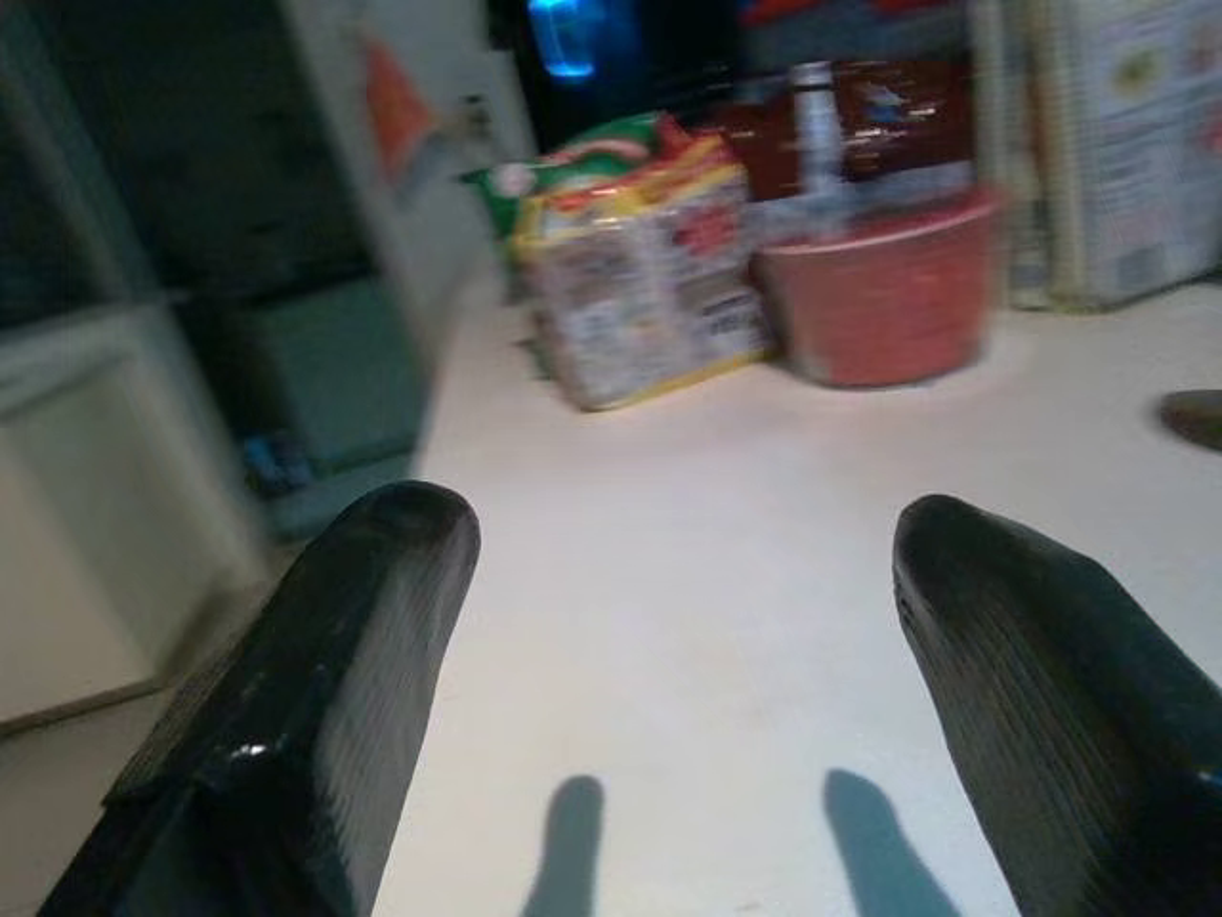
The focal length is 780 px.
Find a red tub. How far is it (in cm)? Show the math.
Pixel: (884, 304)
Edges: (783, 330), (995, 273)
Size in the image = √((995 - 783)² + (330 - 273)²) = 220 px
Physical size ≈ 11.2 cm
Depth = focal length × physical size / size in the image = 780 × 11.2 / 220 = 39.7 cm
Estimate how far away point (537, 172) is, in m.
0.534
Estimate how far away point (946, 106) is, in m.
0.455
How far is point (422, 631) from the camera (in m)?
0.085
